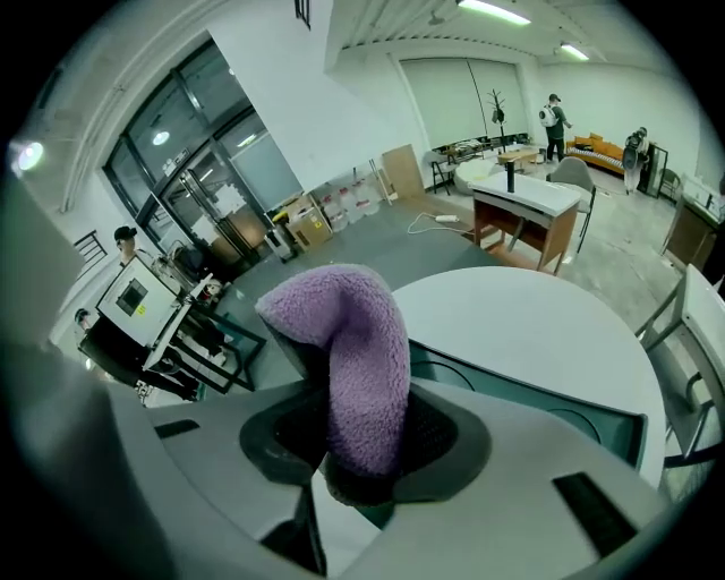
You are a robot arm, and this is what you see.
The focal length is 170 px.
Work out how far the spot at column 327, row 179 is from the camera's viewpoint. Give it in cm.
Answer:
Around 236.0 cm.
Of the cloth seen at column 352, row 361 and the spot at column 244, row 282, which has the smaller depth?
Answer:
The cloth seen at column 352, row 361.
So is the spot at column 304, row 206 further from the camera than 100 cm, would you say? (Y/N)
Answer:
Y.
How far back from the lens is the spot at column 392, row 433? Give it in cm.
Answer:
Around 6.5 cm.
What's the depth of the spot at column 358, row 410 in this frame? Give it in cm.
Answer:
Around 6.7 cm.
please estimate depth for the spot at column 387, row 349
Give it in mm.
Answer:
Around 74 mm.
